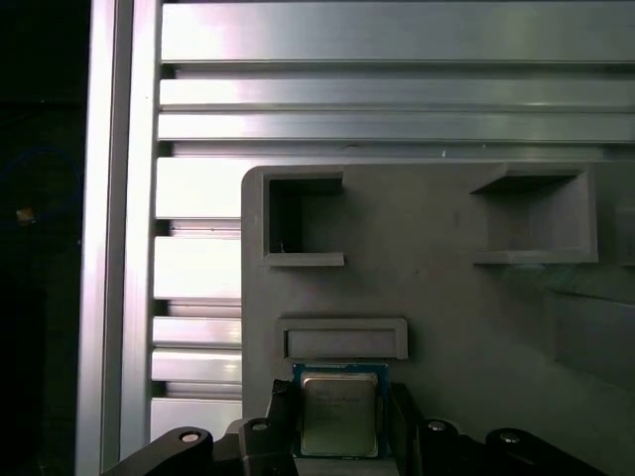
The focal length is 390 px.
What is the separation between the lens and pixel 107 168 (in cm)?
19.7

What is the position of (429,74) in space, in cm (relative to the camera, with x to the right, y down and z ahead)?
(5.5, -8.4, 19.4)

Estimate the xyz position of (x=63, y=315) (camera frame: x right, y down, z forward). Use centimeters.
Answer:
(-69.3, 19.9, 105.5)

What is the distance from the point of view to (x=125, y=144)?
0.654 feet

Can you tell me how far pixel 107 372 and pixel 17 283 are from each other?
3.711ft

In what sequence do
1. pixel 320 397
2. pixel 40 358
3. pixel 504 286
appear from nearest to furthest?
1. pixel 320 397
2. pixel 504 286
3. pixel 40 358

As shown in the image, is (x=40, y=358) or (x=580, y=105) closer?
(x=580, y=105)

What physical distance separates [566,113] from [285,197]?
0.473ft

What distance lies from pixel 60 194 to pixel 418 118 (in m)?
1.164

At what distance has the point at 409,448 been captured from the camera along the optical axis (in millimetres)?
115

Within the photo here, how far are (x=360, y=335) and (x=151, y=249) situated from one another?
0.366 ft

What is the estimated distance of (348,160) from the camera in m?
0.195

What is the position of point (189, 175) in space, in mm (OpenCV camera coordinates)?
(-65, -34, 196)

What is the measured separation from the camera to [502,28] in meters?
0.193

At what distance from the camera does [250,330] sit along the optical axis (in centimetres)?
18.5

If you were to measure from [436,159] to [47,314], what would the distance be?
47.21 inches

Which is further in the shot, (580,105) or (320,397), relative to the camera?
(580,105)

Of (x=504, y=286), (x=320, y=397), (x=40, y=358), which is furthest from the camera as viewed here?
(x=40, y=358)

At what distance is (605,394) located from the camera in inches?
7.04

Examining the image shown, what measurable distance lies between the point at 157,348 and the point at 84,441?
0.190 feet

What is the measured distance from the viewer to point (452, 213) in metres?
0.184

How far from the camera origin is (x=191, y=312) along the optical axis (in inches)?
7.70
